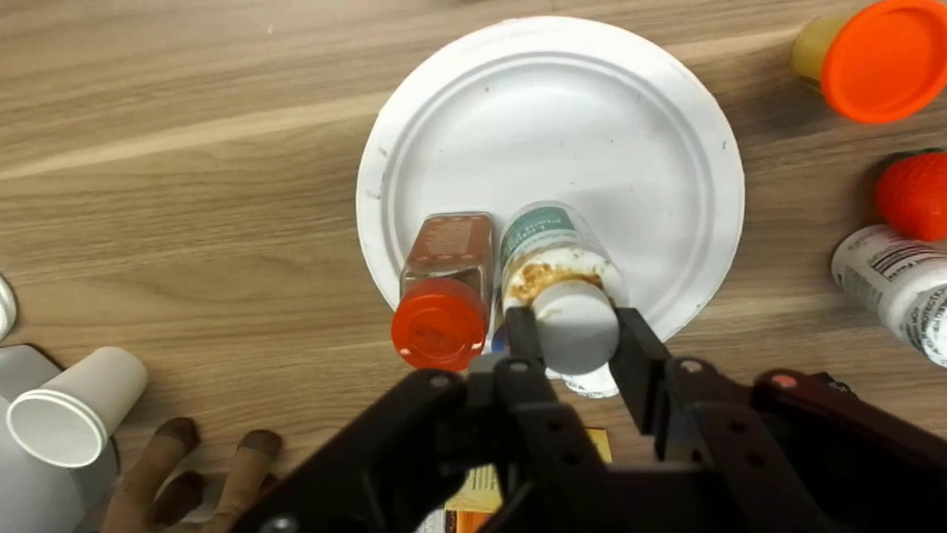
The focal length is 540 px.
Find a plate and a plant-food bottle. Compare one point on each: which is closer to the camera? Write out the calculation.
Plate: at (547, 126), depth ≈ 30.5 cm
Plant-food bottle: at (544, 244), depth ≈ 18.5 cm
Depths: 18.5 < 30.5
Closer to the camera: plant-food bottle
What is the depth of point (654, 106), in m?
0.288
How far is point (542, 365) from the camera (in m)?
0.130
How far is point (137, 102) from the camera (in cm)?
31.9
